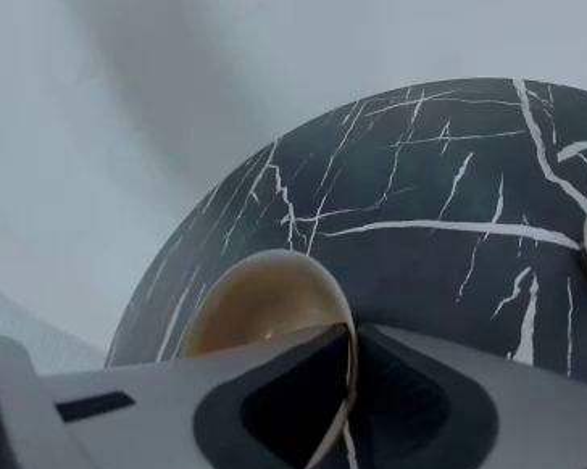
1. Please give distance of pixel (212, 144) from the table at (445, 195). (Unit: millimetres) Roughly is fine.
about 430 mm
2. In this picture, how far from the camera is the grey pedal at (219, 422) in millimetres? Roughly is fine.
not in the image
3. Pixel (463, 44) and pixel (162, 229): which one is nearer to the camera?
pixel (463, 44)
